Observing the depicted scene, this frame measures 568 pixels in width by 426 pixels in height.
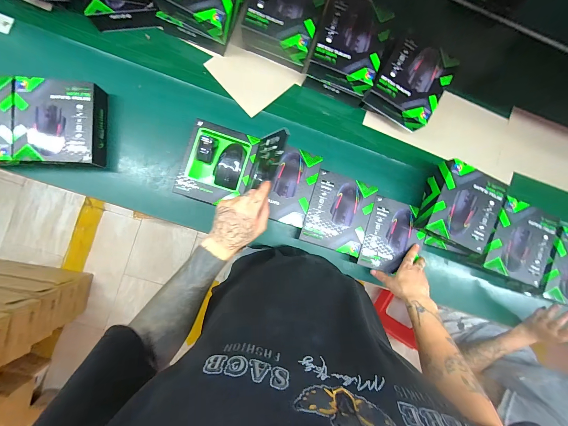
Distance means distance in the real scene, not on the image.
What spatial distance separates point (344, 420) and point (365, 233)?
1.534 ft

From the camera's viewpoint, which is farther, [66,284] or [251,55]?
[66,284]

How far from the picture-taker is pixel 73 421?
0.18 metres

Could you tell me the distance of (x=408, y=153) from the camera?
2.195 feet

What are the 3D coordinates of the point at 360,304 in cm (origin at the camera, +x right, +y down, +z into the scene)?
(11.5, 13.7, 36.8)

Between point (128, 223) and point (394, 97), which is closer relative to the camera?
point (394, 97)

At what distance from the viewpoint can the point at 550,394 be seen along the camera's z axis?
594 millimetres

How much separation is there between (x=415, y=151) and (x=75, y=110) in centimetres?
82.4

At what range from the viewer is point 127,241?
1282mm

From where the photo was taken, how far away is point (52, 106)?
0.53m

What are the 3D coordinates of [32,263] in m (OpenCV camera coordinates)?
(-1.242, 0.249, 1.210)

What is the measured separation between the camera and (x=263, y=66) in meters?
0.67

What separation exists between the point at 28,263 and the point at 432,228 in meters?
1.74

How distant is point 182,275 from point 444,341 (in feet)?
1.55

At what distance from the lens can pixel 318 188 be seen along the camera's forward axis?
23.46 inches

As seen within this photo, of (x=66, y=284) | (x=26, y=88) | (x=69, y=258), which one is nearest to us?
(x=26, y=88)

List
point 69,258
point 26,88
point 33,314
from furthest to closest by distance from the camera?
point 69,258
point 33,314
point 26,88

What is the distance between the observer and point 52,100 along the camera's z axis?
0.53 m

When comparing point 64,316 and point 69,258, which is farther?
point 69,258

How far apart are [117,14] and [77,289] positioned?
3.793 ft

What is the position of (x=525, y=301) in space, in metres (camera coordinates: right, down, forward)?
(0.656, 0.240, 0.662)

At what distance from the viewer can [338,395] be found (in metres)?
0.21

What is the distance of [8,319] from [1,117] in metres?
0.65
